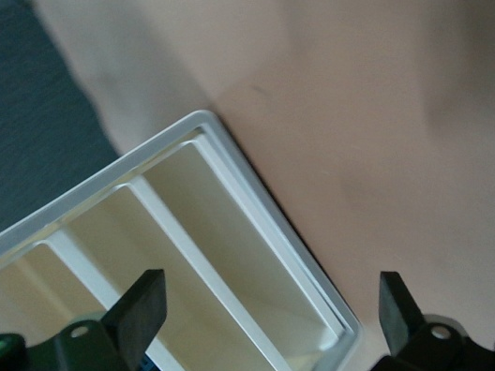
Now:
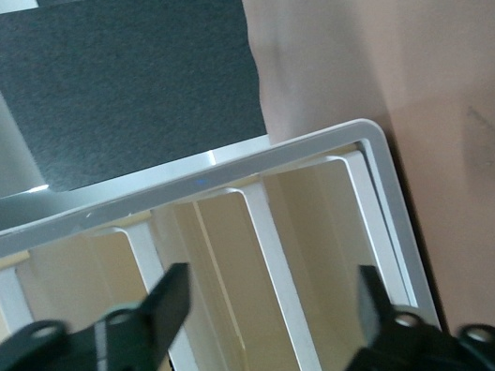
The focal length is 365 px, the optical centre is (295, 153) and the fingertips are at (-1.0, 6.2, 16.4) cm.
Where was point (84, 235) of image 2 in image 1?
[11, 255]
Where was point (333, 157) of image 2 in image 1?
[186, 142]
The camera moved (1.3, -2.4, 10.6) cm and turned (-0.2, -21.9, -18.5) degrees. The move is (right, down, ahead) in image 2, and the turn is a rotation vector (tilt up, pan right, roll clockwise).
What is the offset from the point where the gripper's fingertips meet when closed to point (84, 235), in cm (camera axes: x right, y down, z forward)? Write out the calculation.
In image 1: (11, 255)
Lens distortion: small
Without the rotation = (11, 255) rotated by (0.2, 21.9, 18.5) degrees = (176, 177)
Shift in x = 176 - 84 = 92 px
Pixels from centre = 176 - 295 = -119 px
Depth = (focal length · move right - pixels from centre · move ahead) / shift = (365 · 1.3 - (-119) · 10.6) / 92 = (474.5 - (-1261.4)) / 92 = 1735.9 / 92 = 18.9 cm
Right of the camera ≈ -11.1 cm
Down from the camera ≈ 4.3 cm
From the fingertips = (right, down, depth) - fingertips = (-11.1, 4.3, 18.9) - (-1.0, 6.2, 16.4) = (-10.1, -1.9, 2.5) cm
Between the fingers? no
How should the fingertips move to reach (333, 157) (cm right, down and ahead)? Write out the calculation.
In image 1: (186, 142)
Lens distortion: small
Without the rotation = (186, 142) rotated by (0.2, 21.9, 18.5) degrees = (335, 130)
Shift in y = 130 - 157 = -27 px
Pixels from centre = 130 - 153 = -23 px
Depth = (focal length · move down - pixels from centre · move ahead) / shift = (365 · (-2.4) - (-23) · 10.6) / (-27) = (-876 - (-243.8)) / (-27) = -632.2 / (-27) = 23.4 cm
Right of the camera = (x - centre x) · depth / focal length = (333 - 295) · 23.4 / 365 = 2.4 cm
Down from the camera = (y - centre y) · depth / focal length = (157 - 153) · 23.4 / 365 = 0.3 cm
From the fingertips = (right, down, depth) - fingertips = (2.4, 0.3, 23.4) - (-1.0, 6.2, 16.4) = (3.4, -5.9, 7.0) cm
Between the fingers? no
